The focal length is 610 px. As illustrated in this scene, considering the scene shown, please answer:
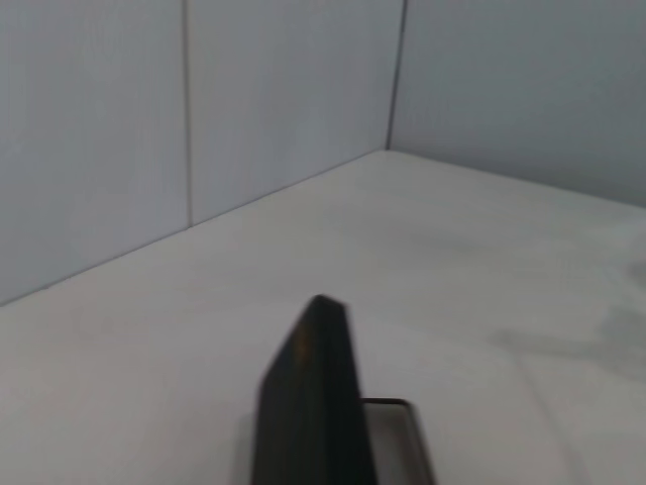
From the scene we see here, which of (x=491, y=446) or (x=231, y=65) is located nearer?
(x=491, y=446)

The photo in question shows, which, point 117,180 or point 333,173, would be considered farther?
point 333,173

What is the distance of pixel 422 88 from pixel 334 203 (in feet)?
0.892

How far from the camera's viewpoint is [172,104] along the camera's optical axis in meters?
0.478

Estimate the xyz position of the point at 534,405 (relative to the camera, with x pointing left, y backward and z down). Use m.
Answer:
(-0.124, -0.354, 0.091)

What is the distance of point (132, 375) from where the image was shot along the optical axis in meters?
0.349

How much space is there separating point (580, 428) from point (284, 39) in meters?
0.418

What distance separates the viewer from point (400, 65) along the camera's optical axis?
2.679ft

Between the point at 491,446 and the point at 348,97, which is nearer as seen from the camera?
the point at 491,446

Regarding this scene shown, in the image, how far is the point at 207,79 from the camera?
504mm

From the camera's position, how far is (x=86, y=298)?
420 mm

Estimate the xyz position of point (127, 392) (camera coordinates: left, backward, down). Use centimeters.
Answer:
(10.2, -33.5, 7.9)

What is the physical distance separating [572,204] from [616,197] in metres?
0.100

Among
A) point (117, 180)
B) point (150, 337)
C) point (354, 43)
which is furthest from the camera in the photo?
point (354, 43)

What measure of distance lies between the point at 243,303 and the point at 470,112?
19.26 inches

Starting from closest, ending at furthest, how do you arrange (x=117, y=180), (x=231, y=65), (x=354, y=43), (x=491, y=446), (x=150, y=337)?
(x=491, y=446), (x=150, y=337), (x=117, y=180), (x=231, y=65), (x=354, y=43)

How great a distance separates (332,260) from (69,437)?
25.9 centimetres

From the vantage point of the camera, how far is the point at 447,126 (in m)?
0.814

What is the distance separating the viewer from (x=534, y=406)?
0.353 metres

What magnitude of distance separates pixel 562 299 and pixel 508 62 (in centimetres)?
38.6

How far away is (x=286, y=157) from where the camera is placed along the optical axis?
2.102 feet

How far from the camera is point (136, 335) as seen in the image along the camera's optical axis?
15.12 inches

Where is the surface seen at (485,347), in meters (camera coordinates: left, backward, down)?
(-0.111, -0.407, 0.067)
